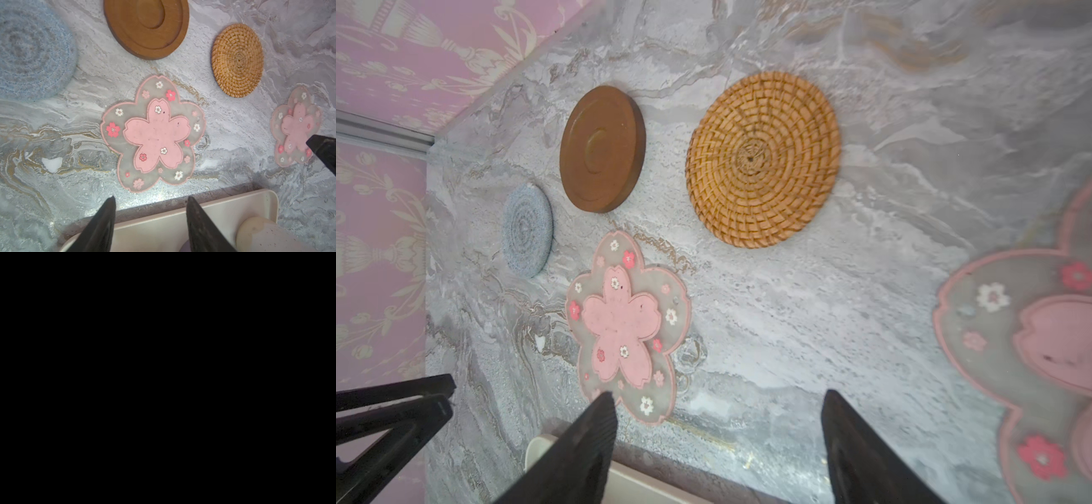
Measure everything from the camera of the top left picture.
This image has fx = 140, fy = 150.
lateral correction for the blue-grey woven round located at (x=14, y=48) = 13.8 cm left
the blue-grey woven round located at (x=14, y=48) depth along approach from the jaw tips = 10.2 cm
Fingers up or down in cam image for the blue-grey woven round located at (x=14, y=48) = up
